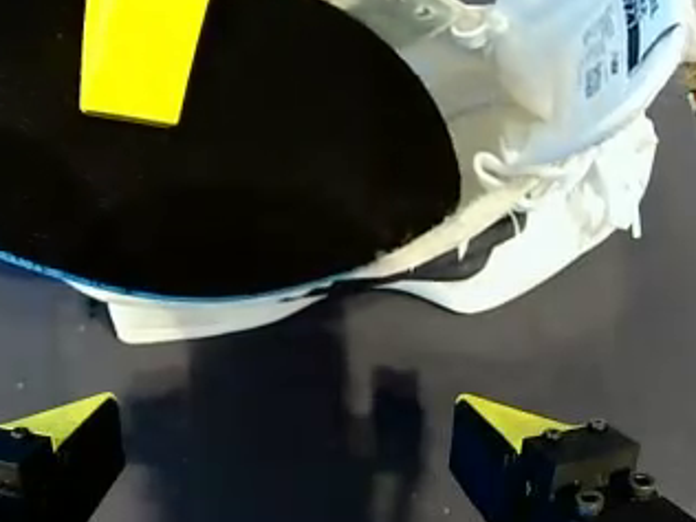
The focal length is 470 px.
* **point <342, 194> camera range:** 10.9 centimeters
* **measured distance point <40, 168> to point <131, 287>:** 2.7 centimeters
* **point <613, 338> depth from viewpoint:** 23.1 centimeters
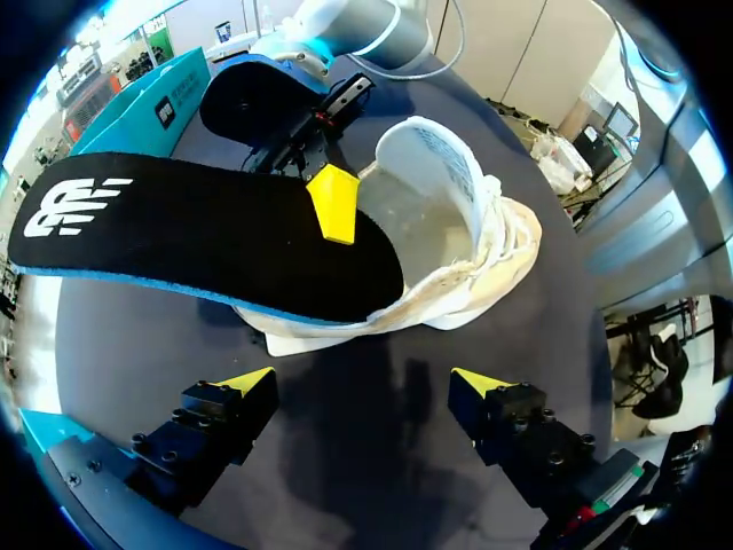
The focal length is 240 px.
* **point <356, 134> camera range:** 29.6 centimeters
* **measured distance point <304, 88> to point <410, 380>:** 24.3 centimeters
* **point <304, 88> depth from viewpoint:** 12.5 centimeters
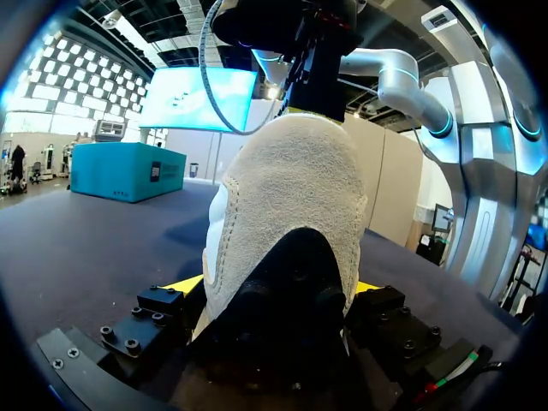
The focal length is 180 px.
* **point <324, 206> camera range:** 6.6 centimeters
* **measured distance point <205, 181> to point <384, 86>:** 175.4 centimeters
* **point <181, 235> depth from viewpoint:** 23.4 centimeters
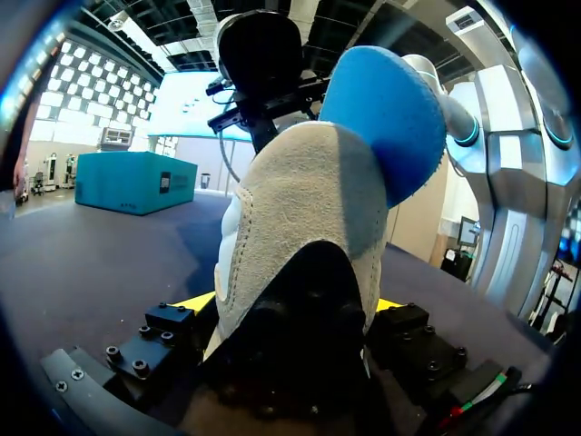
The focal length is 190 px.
* **point <439, 173> camera range:** 207.4 centimeters
* **measured distance point <241, 257> to point <439, 173>:** 305.7 centimeters
* **point <352, 203> depth from viewpoint:** 7.0 centimeters
